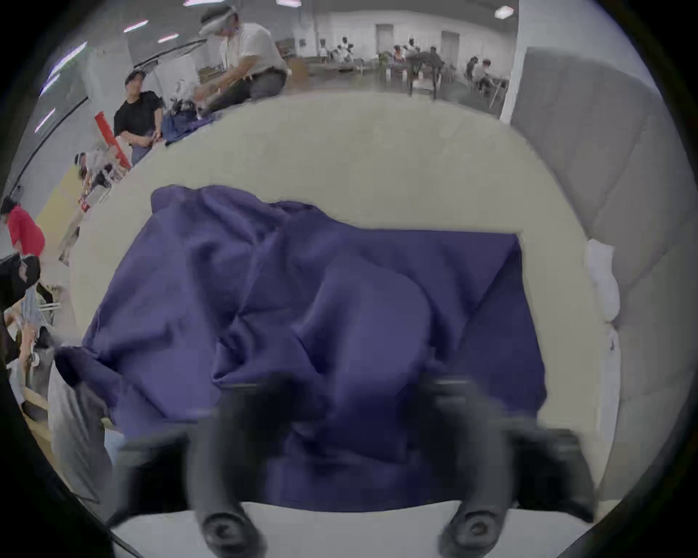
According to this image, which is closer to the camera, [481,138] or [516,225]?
[516,225]

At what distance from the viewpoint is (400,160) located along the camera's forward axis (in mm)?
291

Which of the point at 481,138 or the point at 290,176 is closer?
the point at 290,176

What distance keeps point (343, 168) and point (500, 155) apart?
0.38m

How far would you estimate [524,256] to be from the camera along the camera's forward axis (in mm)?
196

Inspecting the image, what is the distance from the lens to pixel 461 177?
27.0 cm

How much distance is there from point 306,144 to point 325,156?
7.5 cm

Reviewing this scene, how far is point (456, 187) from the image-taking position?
0.26 m

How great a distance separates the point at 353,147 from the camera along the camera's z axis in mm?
317

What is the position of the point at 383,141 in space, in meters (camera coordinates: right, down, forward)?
(0.064, -0.260, 0.329)

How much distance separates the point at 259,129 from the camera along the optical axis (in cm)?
41.9

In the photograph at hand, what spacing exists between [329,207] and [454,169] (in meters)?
0.22

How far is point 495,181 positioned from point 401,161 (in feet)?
0.56

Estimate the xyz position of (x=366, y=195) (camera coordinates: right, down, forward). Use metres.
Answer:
(0.022, -0.107, 0.248)

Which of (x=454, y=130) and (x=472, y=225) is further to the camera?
(x=454, y=130)

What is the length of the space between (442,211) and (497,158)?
285 millimetres

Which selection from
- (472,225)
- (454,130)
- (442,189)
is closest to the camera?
(472,225)

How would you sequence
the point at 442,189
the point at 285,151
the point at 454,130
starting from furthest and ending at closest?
the point at 454,130, the point at 285,151, the point at 442,189

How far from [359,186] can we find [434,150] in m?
0.19

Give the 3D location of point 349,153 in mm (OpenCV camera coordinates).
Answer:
(0, -210, 304)

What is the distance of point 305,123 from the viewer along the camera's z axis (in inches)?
15.79

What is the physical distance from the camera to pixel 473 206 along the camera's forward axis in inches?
9.32

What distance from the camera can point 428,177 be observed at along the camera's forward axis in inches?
10.51
